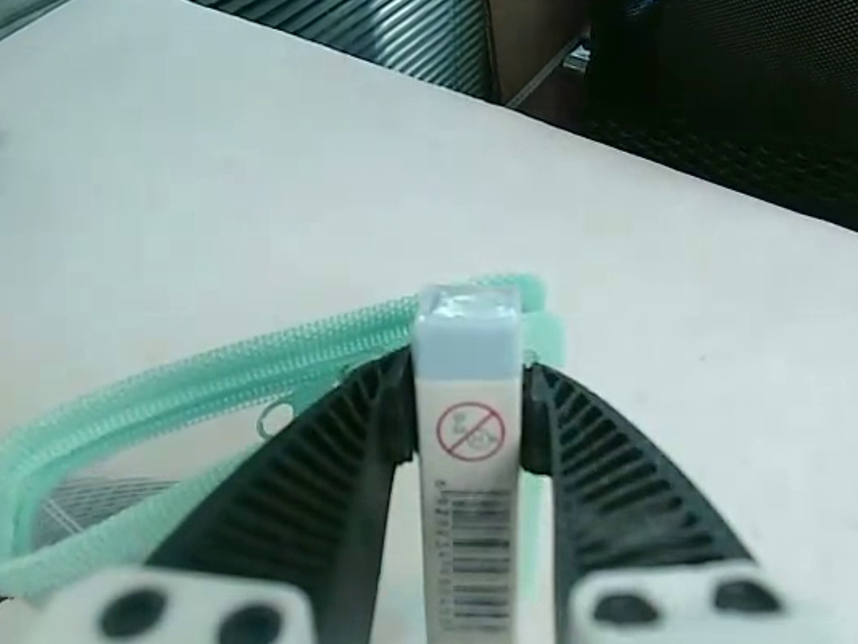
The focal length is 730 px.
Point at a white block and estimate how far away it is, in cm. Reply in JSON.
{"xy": [471, 464], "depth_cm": 12.8}
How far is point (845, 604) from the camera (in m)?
0.32
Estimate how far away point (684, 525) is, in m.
0.09
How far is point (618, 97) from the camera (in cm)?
75.9
